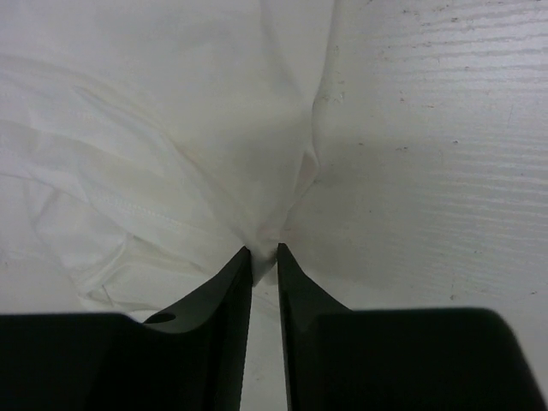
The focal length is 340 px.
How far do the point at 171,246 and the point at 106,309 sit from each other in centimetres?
8.6

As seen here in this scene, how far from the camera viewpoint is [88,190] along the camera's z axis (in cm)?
20.5

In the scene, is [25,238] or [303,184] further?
[25,238]

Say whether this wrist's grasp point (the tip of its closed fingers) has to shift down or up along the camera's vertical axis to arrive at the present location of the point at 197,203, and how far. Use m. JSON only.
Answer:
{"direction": "up", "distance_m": 0.022}

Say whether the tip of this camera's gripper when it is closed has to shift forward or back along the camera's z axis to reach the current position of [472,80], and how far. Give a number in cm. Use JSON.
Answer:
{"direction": "back", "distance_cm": 2.1}

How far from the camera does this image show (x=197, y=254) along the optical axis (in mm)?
192

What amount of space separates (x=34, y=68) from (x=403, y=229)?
23.5cm

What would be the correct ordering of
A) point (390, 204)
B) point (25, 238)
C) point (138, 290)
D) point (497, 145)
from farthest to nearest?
1. point (25, 238)
2. point (138, 290)
3. point (390, 204)
4. point (497, 145)

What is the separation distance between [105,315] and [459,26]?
0.15 m

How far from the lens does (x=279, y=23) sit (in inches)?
5.84

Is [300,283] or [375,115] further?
[375,115]

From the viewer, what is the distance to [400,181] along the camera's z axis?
14.7 centimetres

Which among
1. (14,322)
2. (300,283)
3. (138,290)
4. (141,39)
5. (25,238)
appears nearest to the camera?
(14,322)

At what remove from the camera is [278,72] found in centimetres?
15.3

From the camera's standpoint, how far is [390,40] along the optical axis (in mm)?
136

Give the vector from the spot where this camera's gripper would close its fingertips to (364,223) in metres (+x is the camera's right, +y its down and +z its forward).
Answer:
(0.046, -0.012, 0.008)

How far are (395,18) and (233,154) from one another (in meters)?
0.09

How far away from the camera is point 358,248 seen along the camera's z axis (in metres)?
0.16

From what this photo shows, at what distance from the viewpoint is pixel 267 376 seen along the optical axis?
0.655 feet

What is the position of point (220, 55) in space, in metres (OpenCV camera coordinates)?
(-0.027, -0.074, 0.161)

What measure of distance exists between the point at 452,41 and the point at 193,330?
0.14 m

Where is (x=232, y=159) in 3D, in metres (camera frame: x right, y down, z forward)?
(-0.022, -0.025, 0.172)

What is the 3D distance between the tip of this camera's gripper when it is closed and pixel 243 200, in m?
0.04

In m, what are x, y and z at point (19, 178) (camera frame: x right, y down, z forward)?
(-0.181, -0.021, 0.234)

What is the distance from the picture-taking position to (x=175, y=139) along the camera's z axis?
181 mm

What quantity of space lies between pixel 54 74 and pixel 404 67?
199 mm

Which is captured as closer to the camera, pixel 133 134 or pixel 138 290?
pixel 133 134
